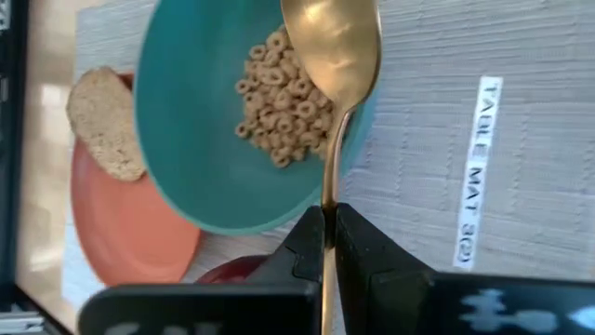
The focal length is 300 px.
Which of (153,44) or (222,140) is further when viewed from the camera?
(222,140)

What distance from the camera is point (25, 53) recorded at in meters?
0.455

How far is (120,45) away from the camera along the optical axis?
32.9cm

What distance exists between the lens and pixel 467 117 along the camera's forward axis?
0.523 feet

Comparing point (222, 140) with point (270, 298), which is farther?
point (222, 140)

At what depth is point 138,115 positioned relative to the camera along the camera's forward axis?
0.597 feet

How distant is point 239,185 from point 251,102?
0.055m

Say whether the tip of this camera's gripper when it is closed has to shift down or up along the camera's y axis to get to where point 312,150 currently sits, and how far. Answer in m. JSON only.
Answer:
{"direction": "up", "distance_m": 0.029}

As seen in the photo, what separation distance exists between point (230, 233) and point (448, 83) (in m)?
0.140

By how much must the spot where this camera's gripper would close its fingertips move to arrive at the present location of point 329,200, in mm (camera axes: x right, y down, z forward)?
(1, -7, -7)

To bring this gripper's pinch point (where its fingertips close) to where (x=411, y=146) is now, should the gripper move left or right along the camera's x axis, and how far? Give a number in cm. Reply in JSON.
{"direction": "right", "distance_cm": 5.6}

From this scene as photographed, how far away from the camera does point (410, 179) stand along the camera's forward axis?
0.572ft

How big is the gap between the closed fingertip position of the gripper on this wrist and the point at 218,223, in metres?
0.069

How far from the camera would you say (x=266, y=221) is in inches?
5.58

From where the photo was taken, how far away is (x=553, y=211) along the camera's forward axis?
14.2 cm

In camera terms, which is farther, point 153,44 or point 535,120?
point 153,44

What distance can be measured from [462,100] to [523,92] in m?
0.027

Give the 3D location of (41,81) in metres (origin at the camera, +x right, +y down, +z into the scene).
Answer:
(-0.374, -0.124, 0.439)

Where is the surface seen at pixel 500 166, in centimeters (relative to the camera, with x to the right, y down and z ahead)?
(10.3, 0.0, 15.2)

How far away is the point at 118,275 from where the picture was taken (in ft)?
0.933

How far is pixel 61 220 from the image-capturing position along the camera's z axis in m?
0.403

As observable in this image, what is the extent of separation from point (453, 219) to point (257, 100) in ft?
0.447

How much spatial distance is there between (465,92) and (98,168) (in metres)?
0.331

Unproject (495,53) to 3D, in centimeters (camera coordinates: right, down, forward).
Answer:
(10.1, -5.7, 15.2)

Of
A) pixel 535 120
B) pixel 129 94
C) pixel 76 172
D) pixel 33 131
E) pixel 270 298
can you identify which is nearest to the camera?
pixel 270 298

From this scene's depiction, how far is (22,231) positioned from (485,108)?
2.055 ft

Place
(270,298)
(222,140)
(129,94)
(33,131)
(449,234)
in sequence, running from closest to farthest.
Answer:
(270,298), (449,234), (222,140), (129,94), (33,131)
